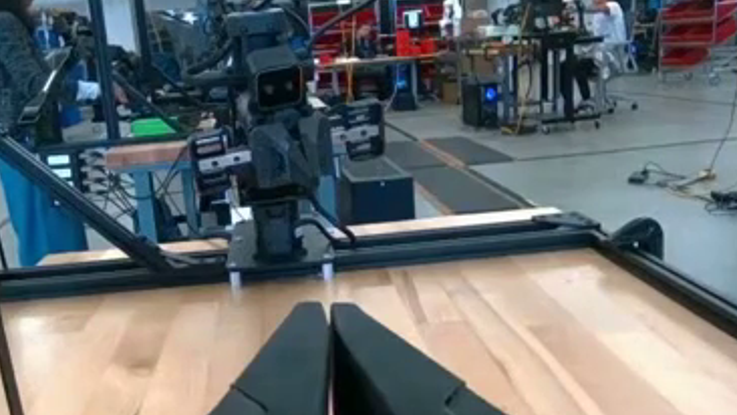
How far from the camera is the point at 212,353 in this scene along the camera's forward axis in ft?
1.878

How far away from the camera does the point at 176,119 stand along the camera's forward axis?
2322 mm

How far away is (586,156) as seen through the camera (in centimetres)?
475.7

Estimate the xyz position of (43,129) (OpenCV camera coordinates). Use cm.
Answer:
(-112.1, -27.1, 214.6)

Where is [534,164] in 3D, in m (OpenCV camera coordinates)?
(1.094, -0.289, 4.628)

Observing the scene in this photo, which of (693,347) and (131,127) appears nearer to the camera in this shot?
(693,347)

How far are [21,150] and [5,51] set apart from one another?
1825mm

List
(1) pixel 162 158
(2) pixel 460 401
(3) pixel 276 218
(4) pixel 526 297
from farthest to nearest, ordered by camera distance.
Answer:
(1) pixel 162 158, (3) pixel 276 218, (4) pixel 526 297, (2) pixel 460 401

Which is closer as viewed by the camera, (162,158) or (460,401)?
(460,401)

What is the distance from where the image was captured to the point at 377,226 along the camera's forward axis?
920 millimetres

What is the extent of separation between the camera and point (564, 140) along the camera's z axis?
5.274 meters

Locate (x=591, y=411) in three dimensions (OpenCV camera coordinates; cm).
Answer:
(14.9, 13.9, 46.6)

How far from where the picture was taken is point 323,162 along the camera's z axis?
61.3 cm

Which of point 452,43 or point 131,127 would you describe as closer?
point 131,127

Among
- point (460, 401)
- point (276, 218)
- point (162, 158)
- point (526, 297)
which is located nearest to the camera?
point (460, 401)

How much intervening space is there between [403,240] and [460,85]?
4.967 metres

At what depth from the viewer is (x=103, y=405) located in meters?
0.486

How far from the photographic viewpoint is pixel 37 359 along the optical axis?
1.865ft

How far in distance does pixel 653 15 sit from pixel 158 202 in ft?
16.164

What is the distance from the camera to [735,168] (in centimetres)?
413.5

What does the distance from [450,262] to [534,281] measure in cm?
10.7

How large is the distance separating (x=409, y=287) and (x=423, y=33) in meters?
4.992

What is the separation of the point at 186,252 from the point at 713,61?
5900 mm
